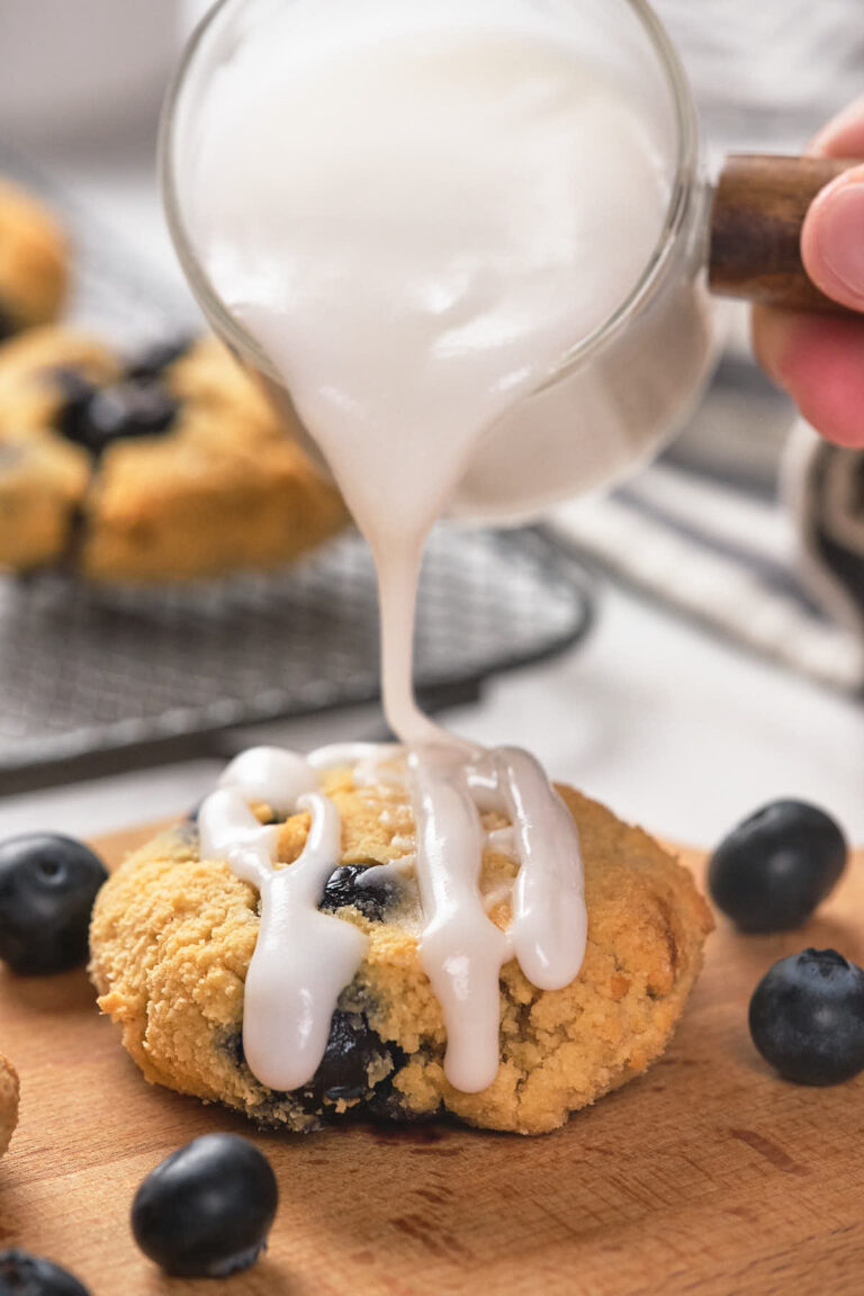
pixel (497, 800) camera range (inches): 11.4
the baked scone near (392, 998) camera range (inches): 10.4
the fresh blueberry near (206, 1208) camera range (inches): 9.5
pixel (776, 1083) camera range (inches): 10.9
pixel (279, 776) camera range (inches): 11.7
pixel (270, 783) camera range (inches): 11.6
